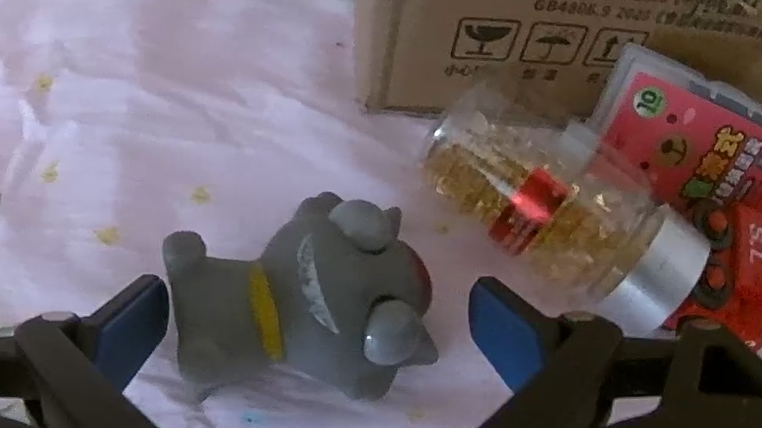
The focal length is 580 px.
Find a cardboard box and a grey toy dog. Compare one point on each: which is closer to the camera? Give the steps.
Cardboard box: pixel (600, 29), depth: about 17.1 cm
Grey toy dog: pixel (302, 303), depth: about 13.2 cm
Compare the depths: 13.2 < 17.1
Closer: grey toy dog
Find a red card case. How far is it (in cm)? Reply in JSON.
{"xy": [709, 146], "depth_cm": 17.2}
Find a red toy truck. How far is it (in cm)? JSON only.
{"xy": [740, 270], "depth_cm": 15.2}
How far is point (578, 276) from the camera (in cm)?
15.4
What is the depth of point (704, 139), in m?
0.17
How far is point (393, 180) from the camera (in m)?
0.20
